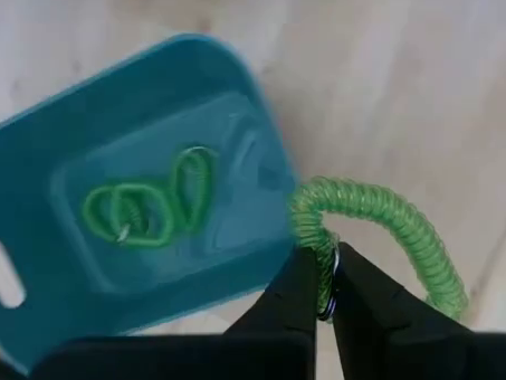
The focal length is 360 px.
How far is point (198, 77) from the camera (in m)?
0.223
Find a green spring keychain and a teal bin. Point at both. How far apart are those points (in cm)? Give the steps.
Green spring keychain: pixel (395, 218), depth ≈ 9.3 cm
Teal bin: pixel (59, 311), depth ≈ 24.9 cm
Difference across the image ≈ 20.1 cm
Depth difference = 24.9 - 9.3 = 15.6 cm
Distance = sqrt(difference across the image^2 + depth difference^2) = sqrt(20.1^2 + 15.6^2) = 25.4 cm
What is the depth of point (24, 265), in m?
0.240
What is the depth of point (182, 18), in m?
0.245
